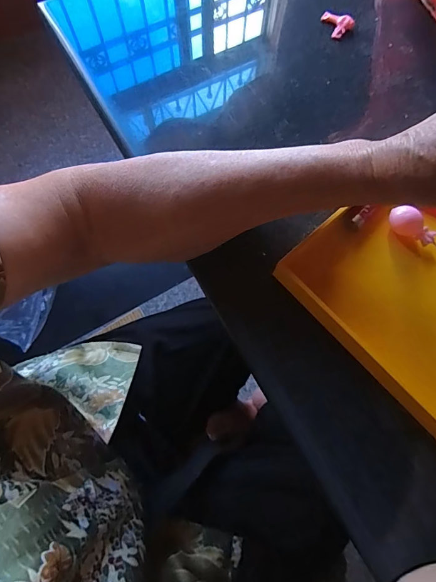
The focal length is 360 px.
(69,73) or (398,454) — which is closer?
(398,454)

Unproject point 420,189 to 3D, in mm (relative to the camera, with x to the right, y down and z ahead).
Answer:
(115, -60, 209)

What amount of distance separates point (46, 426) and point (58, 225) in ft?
0.48

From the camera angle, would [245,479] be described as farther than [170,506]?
Yes

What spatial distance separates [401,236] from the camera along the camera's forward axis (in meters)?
0.29

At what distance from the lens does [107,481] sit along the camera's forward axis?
0.27m

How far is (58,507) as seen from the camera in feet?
0.73

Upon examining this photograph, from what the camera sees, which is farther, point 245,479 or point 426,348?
point 245,479

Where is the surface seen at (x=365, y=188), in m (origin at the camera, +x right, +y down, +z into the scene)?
(0.088, -0.064, 0.218)

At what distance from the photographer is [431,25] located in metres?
0.38

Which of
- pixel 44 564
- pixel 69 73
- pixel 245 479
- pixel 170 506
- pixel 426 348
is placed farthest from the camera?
pixel 69 73

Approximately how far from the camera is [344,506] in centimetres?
24.8

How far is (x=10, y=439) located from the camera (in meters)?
0.25

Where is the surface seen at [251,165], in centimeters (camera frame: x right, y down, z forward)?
(2.2, -8.5, 23.3)

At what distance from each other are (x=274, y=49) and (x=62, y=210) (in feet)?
7.93

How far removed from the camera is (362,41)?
365mm

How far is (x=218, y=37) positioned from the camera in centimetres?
220.0

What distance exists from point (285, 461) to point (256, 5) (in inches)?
96.62

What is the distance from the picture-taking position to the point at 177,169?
9.44 inches

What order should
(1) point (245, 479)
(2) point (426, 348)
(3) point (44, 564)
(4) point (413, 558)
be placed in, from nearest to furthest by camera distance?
(3) point (44, 564), (4) point (413, 558), (2) point (426, 348), (1) point (245, 479)

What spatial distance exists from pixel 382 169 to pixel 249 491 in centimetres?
39.7

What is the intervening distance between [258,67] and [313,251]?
237.7 cm

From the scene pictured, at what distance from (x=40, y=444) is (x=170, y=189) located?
20.1 centimetres
